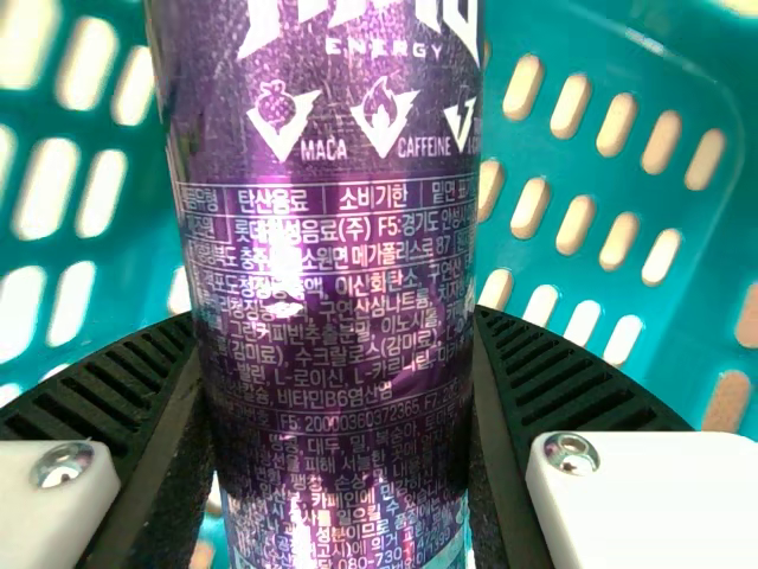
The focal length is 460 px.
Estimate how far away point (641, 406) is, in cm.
7.9
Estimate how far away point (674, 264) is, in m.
0.173
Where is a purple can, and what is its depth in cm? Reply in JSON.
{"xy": [322, 119], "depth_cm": 6.7}
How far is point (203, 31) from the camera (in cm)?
6.6
